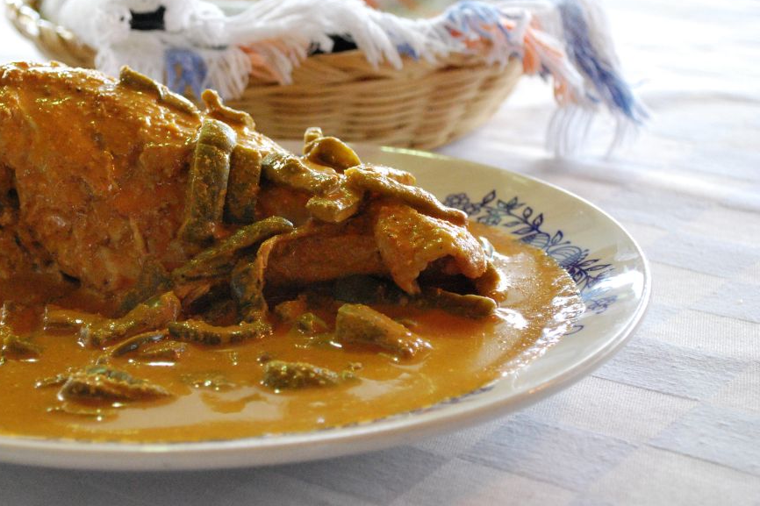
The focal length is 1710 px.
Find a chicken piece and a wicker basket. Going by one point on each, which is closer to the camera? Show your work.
Chicken piece: at (159, 194), depth ≈ 54.8 cm
Wicker basket: at (328, 88), depth ≈ 68.6 cm
Comparison: 54.8 < 68.6
Answer: chicken piece
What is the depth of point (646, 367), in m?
0.540
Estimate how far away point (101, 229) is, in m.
0.549
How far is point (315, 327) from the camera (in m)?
0.530
